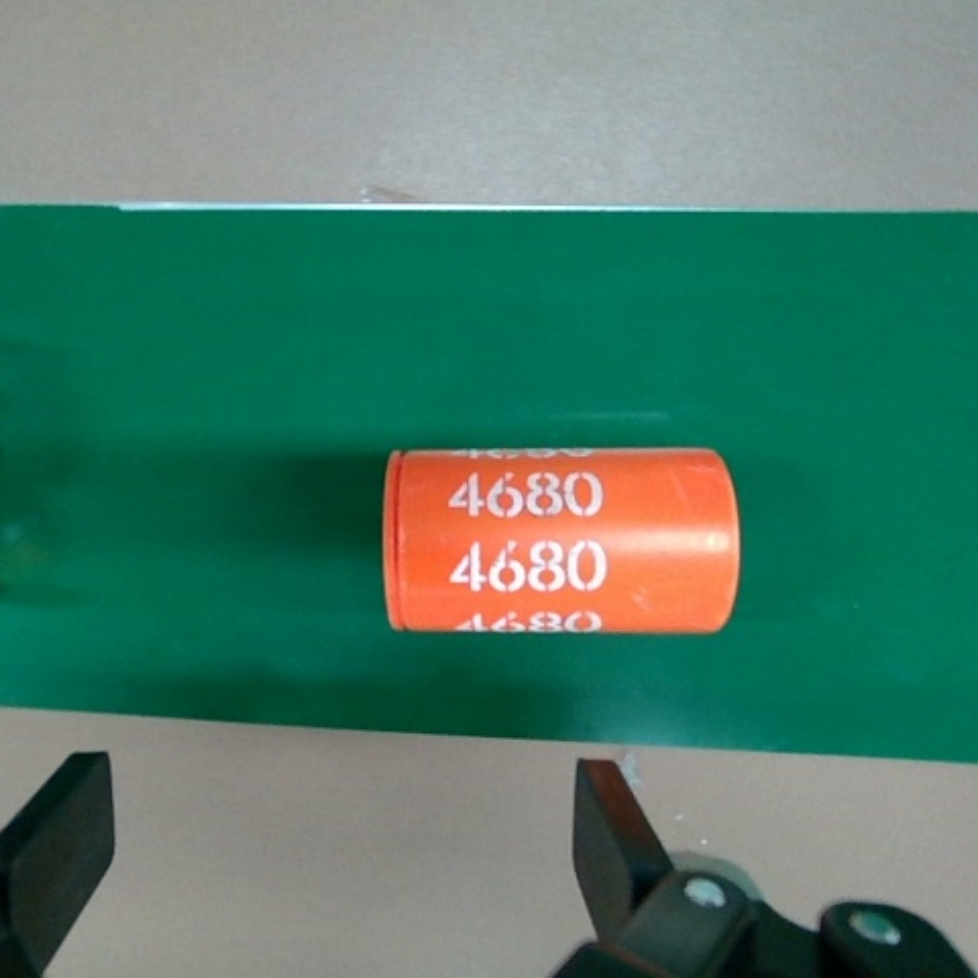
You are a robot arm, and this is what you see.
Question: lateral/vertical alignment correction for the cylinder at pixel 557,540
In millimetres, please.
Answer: Jog 45 mm right and 47 mm up.

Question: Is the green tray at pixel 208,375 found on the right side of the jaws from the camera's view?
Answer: No.

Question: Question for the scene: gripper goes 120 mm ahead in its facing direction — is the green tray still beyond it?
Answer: No.

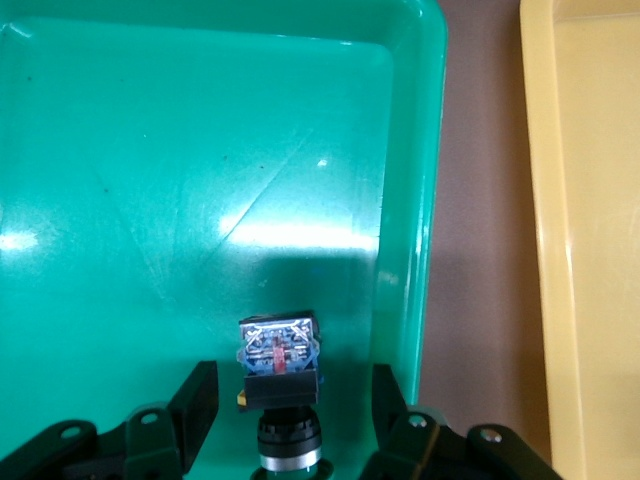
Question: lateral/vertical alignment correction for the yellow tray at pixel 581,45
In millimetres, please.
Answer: Jog 147 mm right and 157 mm up.

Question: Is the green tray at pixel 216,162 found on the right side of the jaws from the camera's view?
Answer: No.

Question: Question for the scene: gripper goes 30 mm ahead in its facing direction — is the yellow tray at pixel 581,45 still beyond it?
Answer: Yes.

